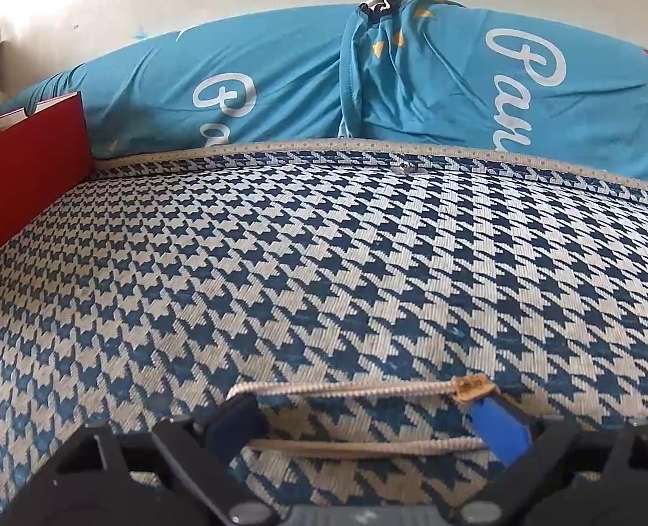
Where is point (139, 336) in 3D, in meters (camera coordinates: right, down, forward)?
(-0.100, 0.036, 0.190)

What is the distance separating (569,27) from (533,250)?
28.0cm

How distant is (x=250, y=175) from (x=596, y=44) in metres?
0.375

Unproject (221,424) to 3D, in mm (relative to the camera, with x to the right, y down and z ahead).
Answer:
(-30, 45, 101)

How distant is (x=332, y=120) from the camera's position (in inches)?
14.67

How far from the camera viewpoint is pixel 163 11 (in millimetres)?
453

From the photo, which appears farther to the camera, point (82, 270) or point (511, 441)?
point (82, 270)

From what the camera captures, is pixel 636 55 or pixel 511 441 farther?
pixel 636 55

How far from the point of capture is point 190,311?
7.95 inches

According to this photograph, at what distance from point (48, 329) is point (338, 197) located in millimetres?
227

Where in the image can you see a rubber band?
[356, 390]

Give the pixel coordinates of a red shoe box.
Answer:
(6, 187)

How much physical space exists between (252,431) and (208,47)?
1.401 ft

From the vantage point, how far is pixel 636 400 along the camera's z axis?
12.2 centimetres

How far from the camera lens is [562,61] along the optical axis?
0.292 metres

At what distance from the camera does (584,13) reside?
0.301 meters

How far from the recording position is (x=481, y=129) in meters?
0.333

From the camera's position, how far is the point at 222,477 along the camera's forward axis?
0.065 metres

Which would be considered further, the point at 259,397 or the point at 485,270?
the point at 485,270
